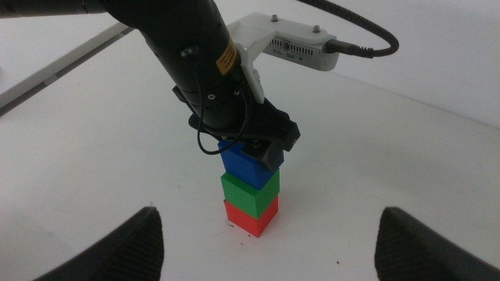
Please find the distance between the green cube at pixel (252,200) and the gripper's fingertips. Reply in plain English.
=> The gap between the jaw tips and the green cube at pixel (252,200) is about 279 millimeters.
